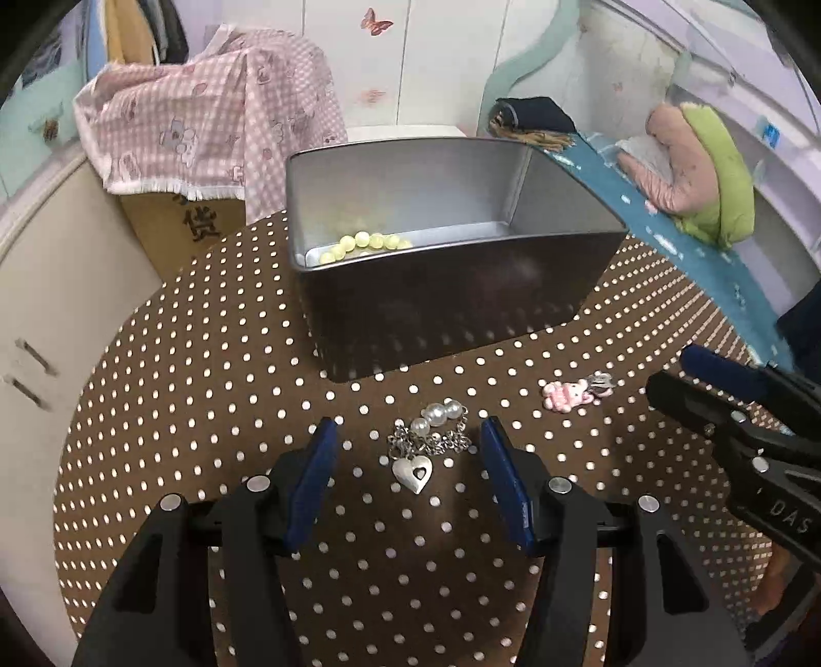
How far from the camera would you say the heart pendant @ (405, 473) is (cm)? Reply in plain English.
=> Seen from the camera, the heart pendant @ (405, 473) lies at a depth of 11.9 centimetres.
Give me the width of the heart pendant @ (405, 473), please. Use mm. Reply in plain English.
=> The width of the heart pendant @ (405, 473) is 14 millimetres.
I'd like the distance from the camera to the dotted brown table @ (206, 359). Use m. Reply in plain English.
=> Looking through the camera, the dotted brown table @ (206, 359) is about 0.139 metres away.
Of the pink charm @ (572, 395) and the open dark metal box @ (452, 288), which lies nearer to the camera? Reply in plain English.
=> Depth-wise, of the pink charm @ (572, 395) and the open dark metal box @ (452, 288), the nearer is the open dark metal box.
